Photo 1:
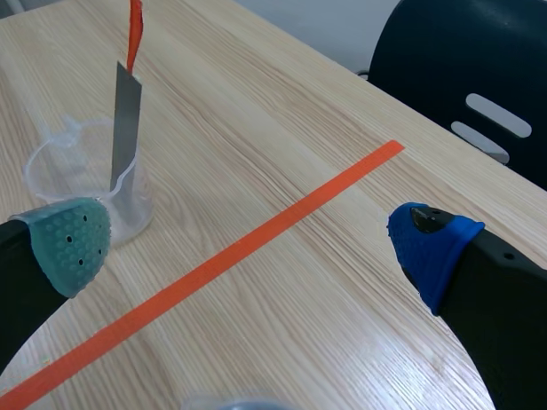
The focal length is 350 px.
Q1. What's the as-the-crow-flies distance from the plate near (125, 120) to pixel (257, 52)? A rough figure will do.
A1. ~13 inches

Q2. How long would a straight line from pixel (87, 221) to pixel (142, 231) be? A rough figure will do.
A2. ~11 inches

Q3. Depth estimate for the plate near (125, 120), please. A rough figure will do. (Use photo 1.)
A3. ~12 inches

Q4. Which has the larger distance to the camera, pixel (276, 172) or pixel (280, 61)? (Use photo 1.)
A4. Pixel (280, 61)

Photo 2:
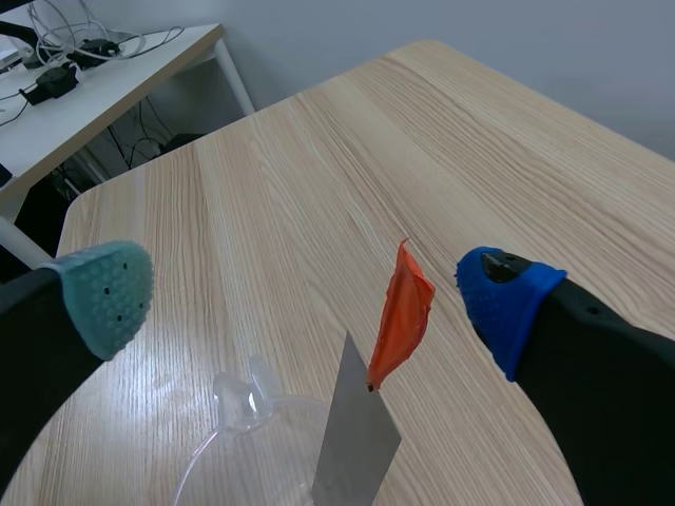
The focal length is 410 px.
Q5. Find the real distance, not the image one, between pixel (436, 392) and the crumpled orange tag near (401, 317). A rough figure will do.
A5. ~7 inches

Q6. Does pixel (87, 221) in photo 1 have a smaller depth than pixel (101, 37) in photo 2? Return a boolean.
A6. True

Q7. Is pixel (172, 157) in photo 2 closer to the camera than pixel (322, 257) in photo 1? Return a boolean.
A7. False

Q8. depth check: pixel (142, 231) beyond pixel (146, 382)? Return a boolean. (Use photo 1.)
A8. True

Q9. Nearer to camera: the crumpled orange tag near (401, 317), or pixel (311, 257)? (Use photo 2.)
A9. The crumpled orange tag near (401, 317)

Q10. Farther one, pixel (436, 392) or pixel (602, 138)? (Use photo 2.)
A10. Pixel (602, 138)

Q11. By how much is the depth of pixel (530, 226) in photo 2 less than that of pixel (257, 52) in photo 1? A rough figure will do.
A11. 8 inches

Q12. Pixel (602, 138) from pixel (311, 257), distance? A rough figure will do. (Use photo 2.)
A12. ~12 inches

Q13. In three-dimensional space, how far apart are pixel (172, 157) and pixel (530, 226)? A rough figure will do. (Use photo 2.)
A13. ~19 inches

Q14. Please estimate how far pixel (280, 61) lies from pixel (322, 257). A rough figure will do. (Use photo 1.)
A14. ~14 inches

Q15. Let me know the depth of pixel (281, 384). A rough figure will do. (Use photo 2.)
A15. ~12 inches

